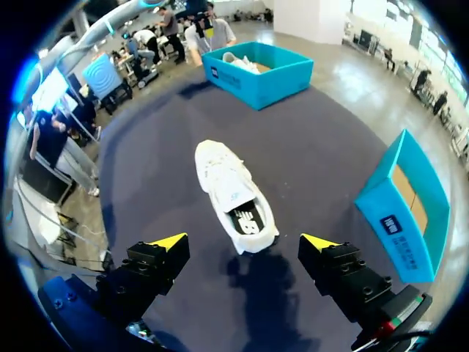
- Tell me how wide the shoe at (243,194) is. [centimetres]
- 8 centimetres
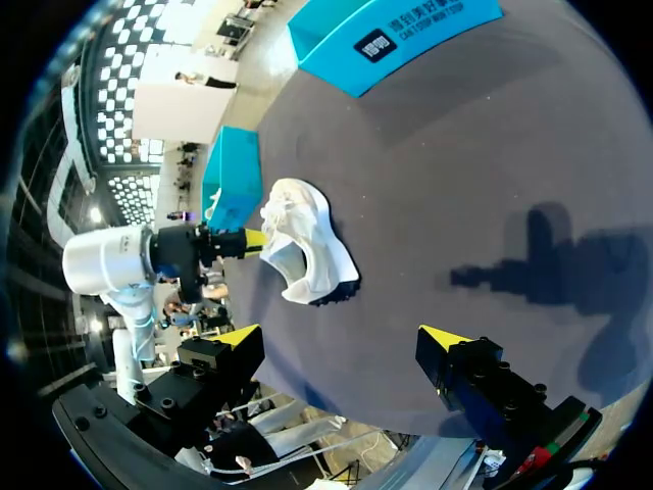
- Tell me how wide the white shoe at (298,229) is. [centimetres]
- 14 centimetres
